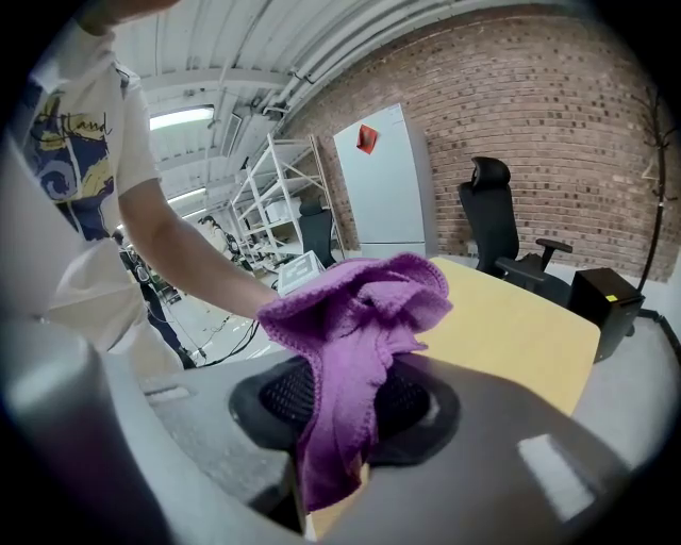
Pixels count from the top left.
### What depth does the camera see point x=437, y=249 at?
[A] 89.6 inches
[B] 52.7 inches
[B]

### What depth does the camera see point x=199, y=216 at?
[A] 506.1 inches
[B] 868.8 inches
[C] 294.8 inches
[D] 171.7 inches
[D]

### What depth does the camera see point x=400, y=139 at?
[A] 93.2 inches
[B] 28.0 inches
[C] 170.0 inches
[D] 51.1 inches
[B]

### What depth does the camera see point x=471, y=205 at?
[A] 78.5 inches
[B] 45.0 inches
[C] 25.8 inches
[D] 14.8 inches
[C]

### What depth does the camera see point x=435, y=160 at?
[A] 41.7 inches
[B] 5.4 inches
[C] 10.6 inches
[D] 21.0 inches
[A]

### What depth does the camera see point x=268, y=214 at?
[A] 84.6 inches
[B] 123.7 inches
[A]

